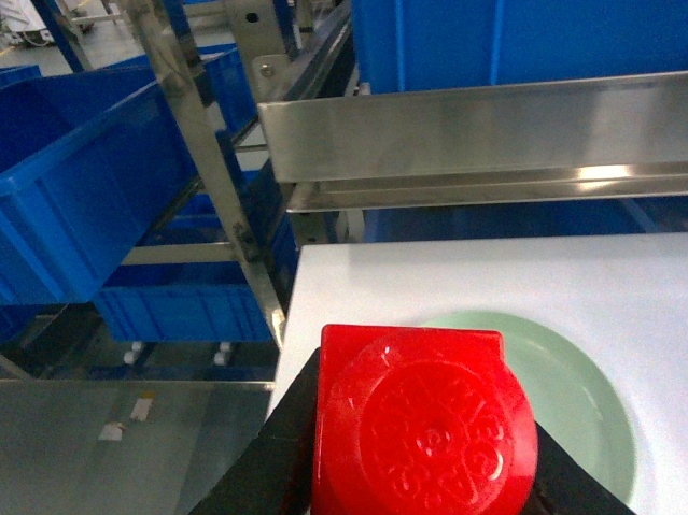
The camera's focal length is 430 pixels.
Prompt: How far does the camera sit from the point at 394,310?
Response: About 40.8 centimetres

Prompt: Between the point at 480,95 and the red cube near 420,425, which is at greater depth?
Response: The point at 480,95

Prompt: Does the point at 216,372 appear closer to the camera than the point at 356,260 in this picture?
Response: No

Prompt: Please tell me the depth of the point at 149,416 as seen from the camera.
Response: About 117.8 centimetres

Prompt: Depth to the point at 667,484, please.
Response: About 28.0 centimetres

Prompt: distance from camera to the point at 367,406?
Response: About 6.0 centimetres

